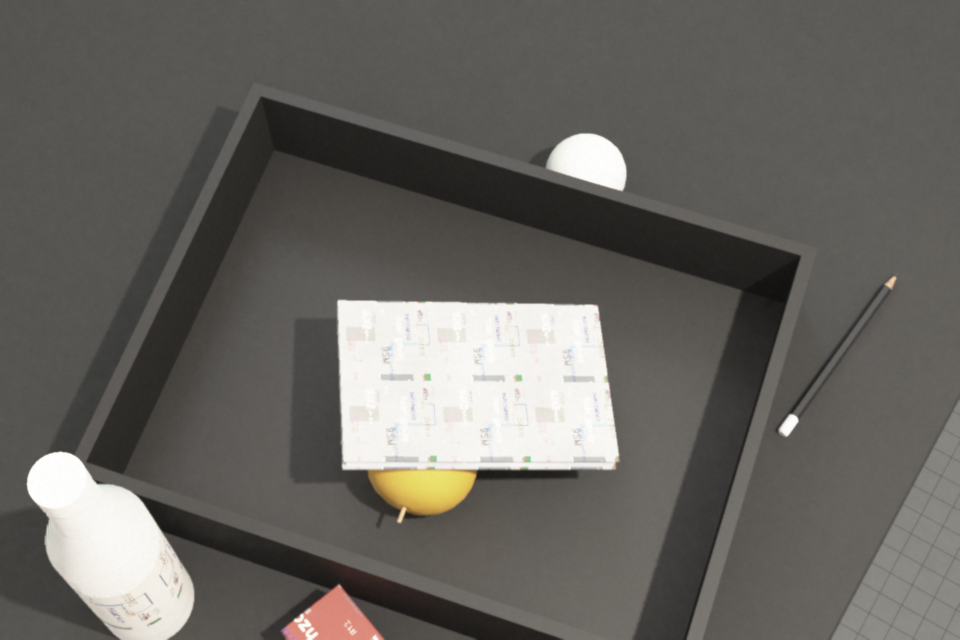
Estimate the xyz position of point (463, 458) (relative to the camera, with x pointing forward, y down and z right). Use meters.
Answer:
(0.989, 0.085, -0.010)

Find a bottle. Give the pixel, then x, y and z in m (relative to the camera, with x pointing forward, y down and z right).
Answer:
[111, 551], at (0.887, 0.127, -0.203)

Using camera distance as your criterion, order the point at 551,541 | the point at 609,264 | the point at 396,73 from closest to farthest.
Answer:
the point at 551,541
the point at 609,264
the point at 396,73

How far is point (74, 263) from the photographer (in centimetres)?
114.4

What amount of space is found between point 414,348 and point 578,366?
0.349 feet

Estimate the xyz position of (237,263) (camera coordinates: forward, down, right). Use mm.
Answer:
(1138, -40, -171)

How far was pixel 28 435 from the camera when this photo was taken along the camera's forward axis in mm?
1089

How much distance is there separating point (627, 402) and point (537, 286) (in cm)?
10.6

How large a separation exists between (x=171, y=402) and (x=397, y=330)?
17.5 cm

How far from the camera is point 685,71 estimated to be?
1.20m

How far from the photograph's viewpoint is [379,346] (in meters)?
1.02

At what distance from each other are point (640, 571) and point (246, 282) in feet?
1.11

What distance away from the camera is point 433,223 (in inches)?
45.25

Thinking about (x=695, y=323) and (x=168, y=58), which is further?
(x=168, y=58)

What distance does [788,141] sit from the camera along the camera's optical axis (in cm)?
117.7

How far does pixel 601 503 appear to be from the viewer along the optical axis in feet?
3.48

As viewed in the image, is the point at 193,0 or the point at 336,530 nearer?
the point at 336,530

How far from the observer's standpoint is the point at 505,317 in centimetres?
105.1
